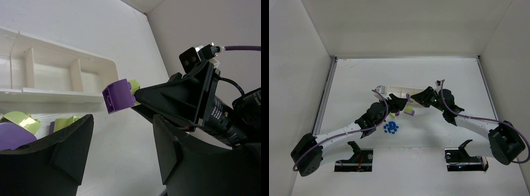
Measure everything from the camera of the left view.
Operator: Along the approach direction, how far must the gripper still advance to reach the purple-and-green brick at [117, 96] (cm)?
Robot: about 3.4 cm
